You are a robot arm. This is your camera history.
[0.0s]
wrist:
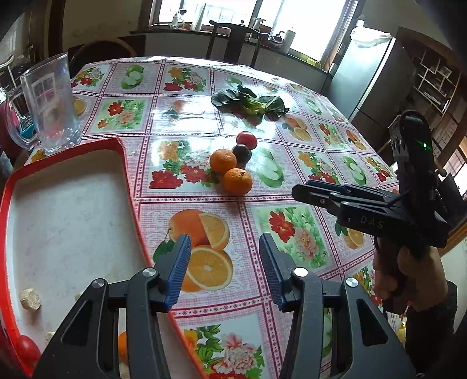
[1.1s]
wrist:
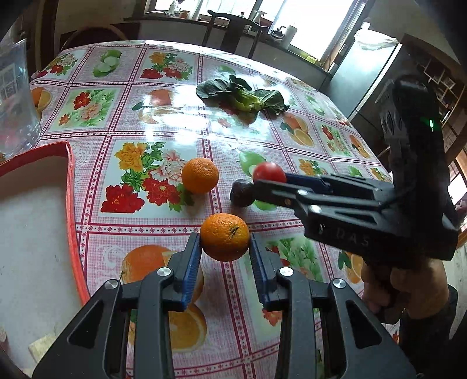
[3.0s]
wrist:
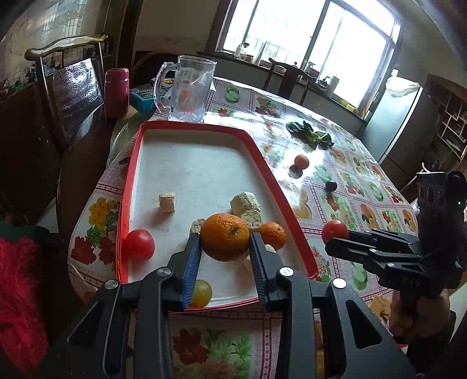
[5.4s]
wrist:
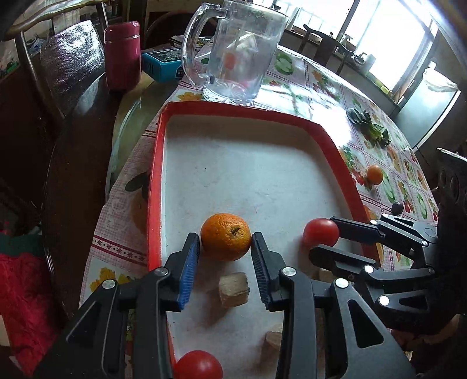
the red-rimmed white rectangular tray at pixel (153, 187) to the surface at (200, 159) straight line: 6.4 cm
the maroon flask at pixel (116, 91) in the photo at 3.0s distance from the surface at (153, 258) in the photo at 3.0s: 41.4 cm
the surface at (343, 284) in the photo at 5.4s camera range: 6.1 cm
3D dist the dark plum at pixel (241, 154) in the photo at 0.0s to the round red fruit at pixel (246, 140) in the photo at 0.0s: 2.9 cm
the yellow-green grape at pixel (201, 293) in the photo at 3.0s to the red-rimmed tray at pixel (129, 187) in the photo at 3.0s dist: 14.7 cm
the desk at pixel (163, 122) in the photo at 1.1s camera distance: 21.5 cm
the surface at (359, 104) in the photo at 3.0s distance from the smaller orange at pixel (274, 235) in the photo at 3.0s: 215.7 cm
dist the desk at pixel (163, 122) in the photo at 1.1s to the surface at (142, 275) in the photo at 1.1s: 18.3 cm
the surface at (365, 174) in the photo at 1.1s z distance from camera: 31.0 cm
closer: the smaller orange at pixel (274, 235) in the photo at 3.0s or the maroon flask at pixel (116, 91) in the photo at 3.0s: the smaller orange
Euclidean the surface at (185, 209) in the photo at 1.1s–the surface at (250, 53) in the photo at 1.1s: 142.8 cm
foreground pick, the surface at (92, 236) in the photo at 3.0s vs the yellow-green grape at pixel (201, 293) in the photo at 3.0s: the yellow-green grape at pixel (201, 293) in the photo at 3.0s
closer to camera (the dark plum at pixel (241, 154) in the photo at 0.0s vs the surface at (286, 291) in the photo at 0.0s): the surface at (286, 291) in the photo at 0.0s
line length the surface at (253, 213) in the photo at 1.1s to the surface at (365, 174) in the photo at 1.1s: 31.9 cm
